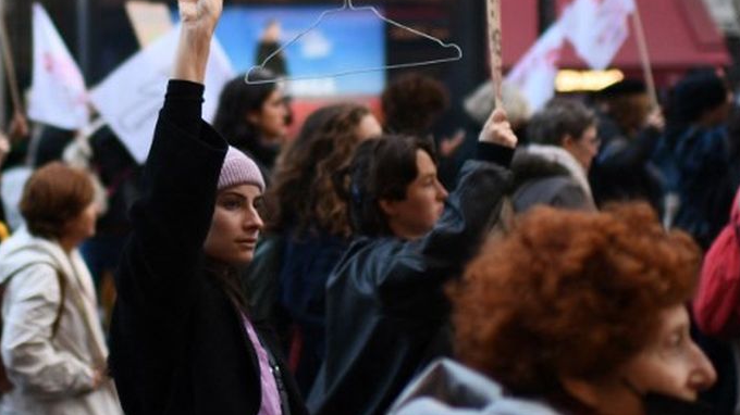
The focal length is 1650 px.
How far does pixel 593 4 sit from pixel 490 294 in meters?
9.42

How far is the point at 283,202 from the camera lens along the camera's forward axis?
573cm

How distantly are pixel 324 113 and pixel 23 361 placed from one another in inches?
57.0

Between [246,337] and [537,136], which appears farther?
[537,136]

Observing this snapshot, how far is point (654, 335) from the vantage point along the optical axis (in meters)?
2.55

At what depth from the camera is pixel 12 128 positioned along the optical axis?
12362 millimetres

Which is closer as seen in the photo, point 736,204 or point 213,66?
point 736,204

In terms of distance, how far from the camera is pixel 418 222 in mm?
4672

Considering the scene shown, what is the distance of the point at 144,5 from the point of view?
1400 cm

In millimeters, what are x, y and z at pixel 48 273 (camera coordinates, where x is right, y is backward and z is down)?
(-1201, -6114, 249)

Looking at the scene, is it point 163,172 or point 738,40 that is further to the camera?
point 738,40

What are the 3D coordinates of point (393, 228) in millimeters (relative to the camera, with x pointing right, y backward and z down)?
(65, -4702, 59)

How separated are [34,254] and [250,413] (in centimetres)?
273

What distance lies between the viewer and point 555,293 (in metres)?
2.52

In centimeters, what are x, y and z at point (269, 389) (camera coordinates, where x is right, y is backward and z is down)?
(-23, -376, 41)

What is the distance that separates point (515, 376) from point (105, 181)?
9026mm

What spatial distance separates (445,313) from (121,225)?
6.66 m

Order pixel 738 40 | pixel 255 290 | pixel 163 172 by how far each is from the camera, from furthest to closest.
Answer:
pixel 738 40, pixel 255 290, pixel 163 172

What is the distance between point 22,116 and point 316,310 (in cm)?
739

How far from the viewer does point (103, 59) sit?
15.9 metres

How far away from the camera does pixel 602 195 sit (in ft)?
28.8

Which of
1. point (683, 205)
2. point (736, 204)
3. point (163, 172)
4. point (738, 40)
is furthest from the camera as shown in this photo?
point (738, 40)

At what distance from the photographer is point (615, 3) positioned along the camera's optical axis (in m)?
11.6
